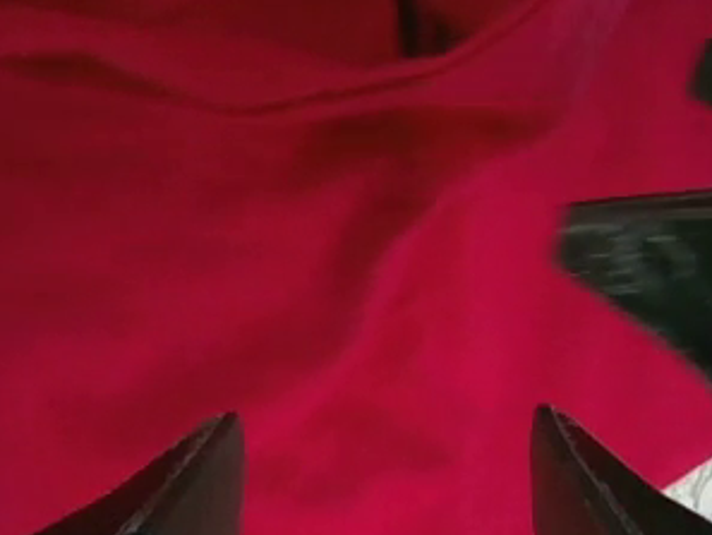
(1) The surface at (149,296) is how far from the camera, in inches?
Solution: approximately 7.9 inches
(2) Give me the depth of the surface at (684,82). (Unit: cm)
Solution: approximately 26.1 centimetres
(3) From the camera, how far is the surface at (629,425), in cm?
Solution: approximately 28.6 centimetres
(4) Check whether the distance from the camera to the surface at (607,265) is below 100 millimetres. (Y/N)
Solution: N
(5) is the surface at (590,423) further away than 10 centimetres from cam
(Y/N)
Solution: Y
